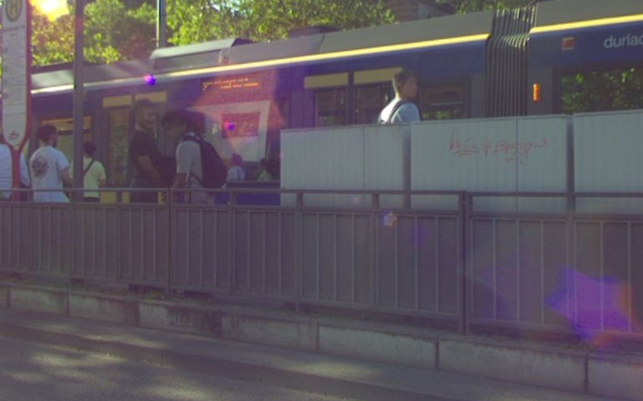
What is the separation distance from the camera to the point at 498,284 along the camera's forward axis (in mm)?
5405

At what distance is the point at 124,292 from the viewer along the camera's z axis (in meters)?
7.77

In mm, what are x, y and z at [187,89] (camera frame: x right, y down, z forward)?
(-2001, -1629, 12330)

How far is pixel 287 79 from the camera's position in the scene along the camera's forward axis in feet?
36.6

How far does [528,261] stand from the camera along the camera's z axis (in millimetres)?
5271

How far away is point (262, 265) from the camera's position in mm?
6598

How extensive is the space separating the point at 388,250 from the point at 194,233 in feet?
6.29

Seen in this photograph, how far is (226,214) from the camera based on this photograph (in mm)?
6830

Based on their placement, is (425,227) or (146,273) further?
(146,273)

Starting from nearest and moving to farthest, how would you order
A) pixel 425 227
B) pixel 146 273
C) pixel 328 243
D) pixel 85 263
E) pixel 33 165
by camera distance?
pixel 425 227 → pixel 328 243 → pixel 146 273 → pixel 85 263 → pixel 33 165

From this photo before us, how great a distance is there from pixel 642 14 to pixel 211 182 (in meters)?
4.74

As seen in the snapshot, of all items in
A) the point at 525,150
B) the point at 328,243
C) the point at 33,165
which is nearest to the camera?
the point at 525,150

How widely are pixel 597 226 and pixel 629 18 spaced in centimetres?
427

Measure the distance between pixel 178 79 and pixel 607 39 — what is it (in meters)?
6.45

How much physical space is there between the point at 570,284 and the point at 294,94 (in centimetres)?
671

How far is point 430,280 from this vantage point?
570cm

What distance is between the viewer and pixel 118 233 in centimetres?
759

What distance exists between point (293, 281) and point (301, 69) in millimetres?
5147

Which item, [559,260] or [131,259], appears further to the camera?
[131,259]

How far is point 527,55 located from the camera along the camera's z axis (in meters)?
9.14

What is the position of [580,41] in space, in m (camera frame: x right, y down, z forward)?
(2.75, -1.65, 8.77)

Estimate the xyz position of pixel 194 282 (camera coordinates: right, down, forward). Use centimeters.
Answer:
(-108, 67, 703)

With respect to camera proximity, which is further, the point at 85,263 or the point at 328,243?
the point at 85,263
